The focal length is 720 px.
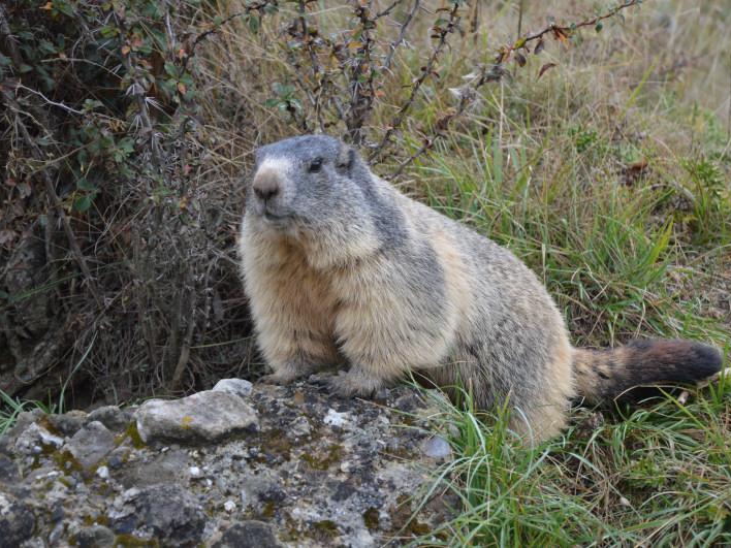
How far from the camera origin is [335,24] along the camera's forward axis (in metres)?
6.76

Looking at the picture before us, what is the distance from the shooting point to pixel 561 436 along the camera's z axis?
419 centimetres

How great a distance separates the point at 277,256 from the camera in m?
3.81

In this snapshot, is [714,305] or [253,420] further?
[714,305]

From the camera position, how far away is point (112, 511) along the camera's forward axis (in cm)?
273

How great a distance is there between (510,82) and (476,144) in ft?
4.05

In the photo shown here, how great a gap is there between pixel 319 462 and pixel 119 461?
0.85 m

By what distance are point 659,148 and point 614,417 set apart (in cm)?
289

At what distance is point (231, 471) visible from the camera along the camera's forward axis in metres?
3.09

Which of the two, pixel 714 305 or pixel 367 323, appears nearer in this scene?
pixel 367 323

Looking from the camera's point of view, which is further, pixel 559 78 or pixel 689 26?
pixel 689 26

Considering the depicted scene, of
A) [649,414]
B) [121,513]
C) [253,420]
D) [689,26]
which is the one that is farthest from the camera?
[689,26]

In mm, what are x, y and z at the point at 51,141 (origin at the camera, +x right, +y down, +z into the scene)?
(-2000, -841, 4582)

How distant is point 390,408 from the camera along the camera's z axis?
365 centimetres

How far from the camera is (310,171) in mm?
3739

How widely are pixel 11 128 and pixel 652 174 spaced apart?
4803mm

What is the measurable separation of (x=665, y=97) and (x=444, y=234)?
176 inches

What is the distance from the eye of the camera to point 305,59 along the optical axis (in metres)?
4.93

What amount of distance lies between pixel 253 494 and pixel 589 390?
241 cm

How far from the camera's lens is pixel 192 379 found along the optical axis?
16.8ft

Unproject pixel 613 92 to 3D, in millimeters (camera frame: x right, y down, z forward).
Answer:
(2297, -1681, 6693)

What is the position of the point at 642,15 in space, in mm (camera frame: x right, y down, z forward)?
(3110, -2896, 8120)

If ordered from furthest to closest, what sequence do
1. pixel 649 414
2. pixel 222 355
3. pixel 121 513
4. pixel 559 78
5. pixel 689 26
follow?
pixel 689 26
pixel 559 78
pixel 222 355
pixel 649 414
pixel 121 513
